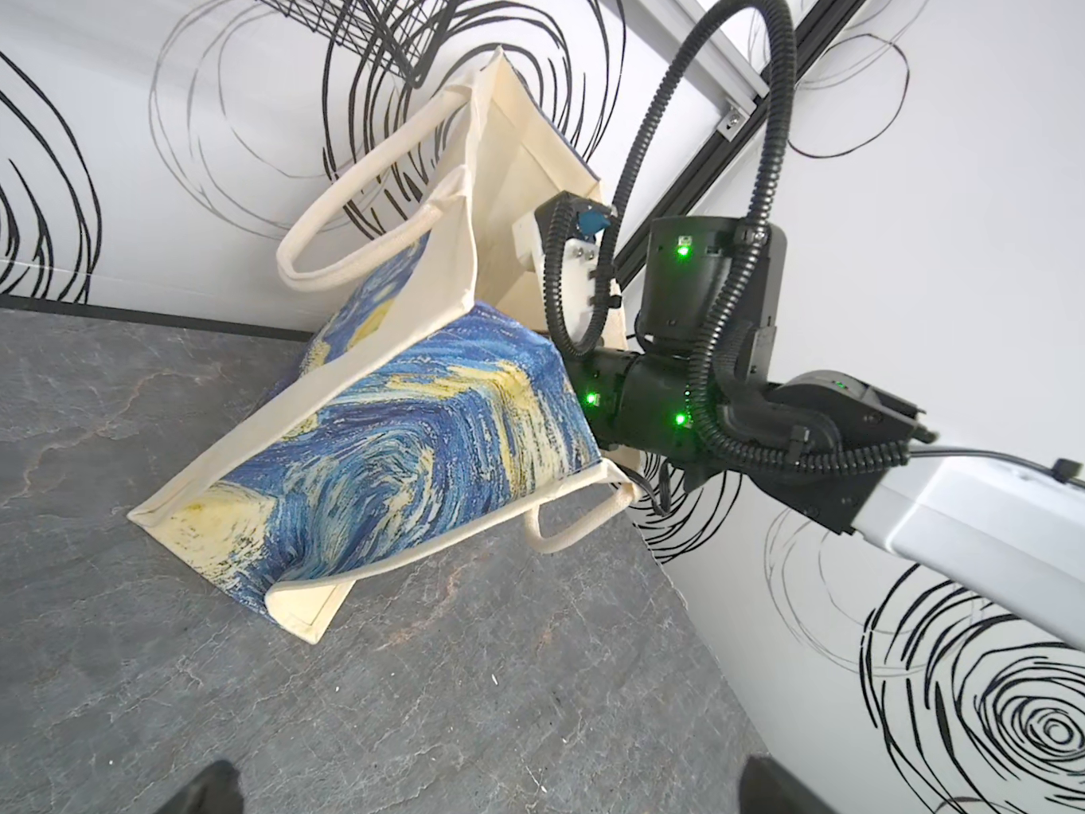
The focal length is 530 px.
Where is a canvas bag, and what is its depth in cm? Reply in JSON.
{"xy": [506, 159], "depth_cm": 47.1}
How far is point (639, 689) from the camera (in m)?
0.57
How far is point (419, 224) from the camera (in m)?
0.30
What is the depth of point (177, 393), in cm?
46.1
